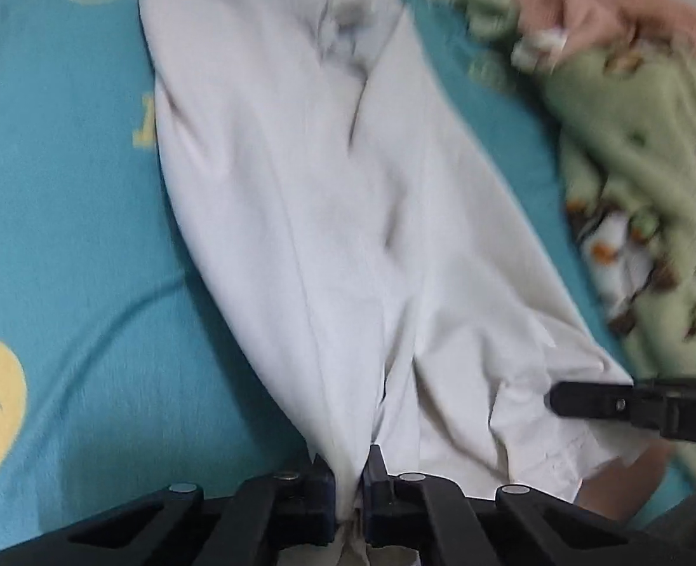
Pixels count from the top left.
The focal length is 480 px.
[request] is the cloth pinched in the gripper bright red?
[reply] no, the cloth in the gripper is white.
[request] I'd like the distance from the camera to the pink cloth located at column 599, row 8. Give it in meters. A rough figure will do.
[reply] 0.52 metres
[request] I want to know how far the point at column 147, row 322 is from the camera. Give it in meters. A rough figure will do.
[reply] 0.23 metres
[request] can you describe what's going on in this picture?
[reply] a black gripper is pinching a bunched-up piece of white fabric that lies over a teal sheet with yellow markings. a soft green patterned blanket and some pinkish fabric are off to the right, and another black piece pokes in from the right edge. the picture is a bit blurry.
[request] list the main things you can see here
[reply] white cloth, teal sheet, green patterned blanket, pink fabric, black gripper
